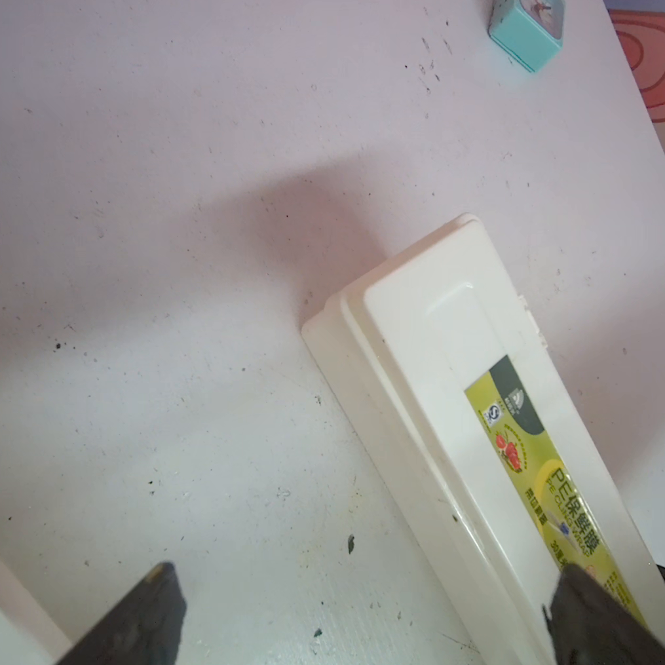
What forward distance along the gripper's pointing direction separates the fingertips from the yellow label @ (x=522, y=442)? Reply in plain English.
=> The yellow label: 10.3 centimetres.
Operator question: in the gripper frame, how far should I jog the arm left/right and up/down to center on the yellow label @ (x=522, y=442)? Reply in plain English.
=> The sideways and vertical offset from the gripper's axis to the yellow label @ (x=522, y=442) is 7.7 centimetres to the right and 4.7 centimetres down.
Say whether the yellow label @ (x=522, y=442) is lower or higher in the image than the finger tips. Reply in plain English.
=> In the image, the yellow label @ (x=522, y=442) appears higher than the finger tips.
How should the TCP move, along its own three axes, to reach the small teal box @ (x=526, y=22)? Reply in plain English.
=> Looks like 14.0 centimetres to the right, 14.4 centimetres up and 38.0 centimetres forward.
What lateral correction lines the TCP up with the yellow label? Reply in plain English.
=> Roughly 7.7 centimetres to the right for the yellow label.
